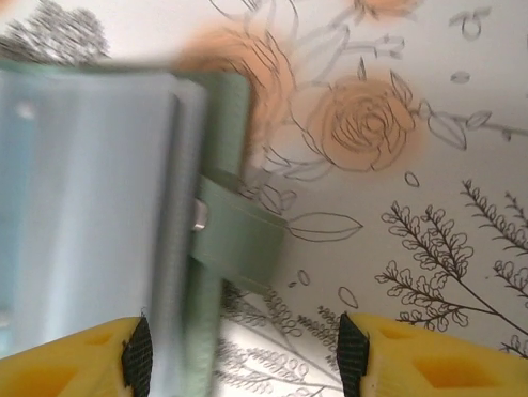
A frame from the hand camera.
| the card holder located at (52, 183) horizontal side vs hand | left |
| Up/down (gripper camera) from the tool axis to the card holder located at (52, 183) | up |
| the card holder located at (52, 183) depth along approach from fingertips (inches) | 2.0 |
